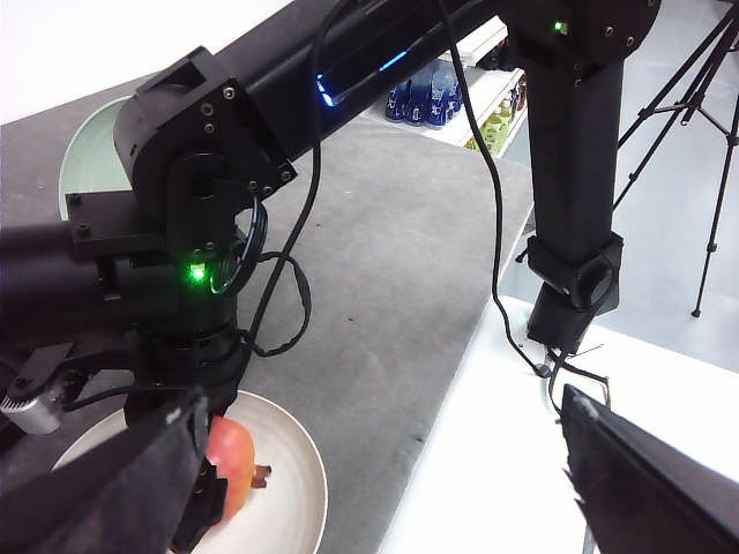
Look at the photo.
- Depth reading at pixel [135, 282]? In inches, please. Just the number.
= 10.5
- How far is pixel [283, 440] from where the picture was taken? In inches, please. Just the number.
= 17.1
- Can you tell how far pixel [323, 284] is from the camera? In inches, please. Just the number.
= 24.4
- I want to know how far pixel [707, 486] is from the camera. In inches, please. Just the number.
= 3.2
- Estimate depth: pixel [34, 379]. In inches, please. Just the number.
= 11.1
